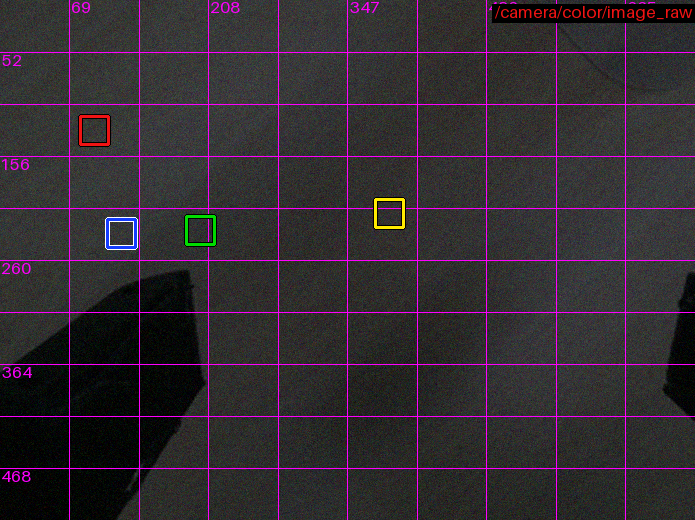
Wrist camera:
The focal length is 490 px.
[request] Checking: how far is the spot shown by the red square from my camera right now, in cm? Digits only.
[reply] 18.1
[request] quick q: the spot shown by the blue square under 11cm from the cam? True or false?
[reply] False.
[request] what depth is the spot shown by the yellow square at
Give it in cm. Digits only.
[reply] 17.2
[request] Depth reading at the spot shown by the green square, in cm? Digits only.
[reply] 17.7
